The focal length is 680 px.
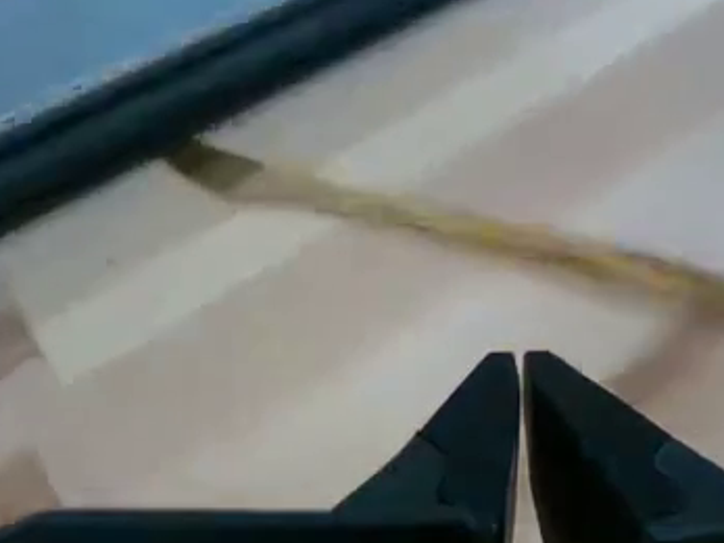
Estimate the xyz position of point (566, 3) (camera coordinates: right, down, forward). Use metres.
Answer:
(0.079, -0.104, 0.253)

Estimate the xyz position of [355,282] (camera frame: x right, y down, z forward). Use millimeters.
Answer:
(-1, 3, 206)

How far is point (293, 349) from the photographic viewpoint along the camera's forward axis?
19.8 cm

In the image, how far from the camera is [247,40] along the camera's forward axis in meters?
0.237

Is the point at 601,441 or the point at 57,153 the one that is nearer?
the point at 601,441

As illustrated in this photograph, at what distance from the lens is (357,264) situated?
209 millimetres

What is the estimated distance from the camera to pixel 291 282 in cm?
20.7

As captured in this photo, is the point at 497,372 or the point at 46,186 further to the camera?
the point at 46,186

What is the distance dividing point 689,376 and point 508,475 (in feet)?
0.470

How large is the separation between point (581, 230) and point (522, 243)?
0.020m

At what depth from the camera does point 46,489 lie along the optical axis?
18.5 cm

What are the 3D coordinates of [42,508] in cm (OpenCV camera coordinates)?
(-8.0, 6.0, 18.3)

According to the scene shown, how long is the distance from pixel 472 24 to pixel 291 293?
12.5 cm

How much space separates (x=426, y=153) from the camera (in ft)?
0.740

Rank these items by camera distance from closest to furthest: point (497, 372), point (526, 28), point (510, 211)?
point (497, 372) < point (510, 211) < point (526, 28)

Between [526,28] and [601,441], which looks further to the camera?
[526,28]

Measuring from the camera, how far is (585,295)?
0.198 m

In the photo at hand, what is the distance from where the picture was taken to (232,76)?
23.2 cm

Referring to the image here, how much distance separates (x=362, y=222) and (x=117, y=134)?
82 millimetres

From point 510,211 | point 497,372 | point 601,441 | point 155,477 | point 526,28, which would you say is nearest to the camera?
point 601,441

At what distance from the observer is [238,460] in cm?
18.4

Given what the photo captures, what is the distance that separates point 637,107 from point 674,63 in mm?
28
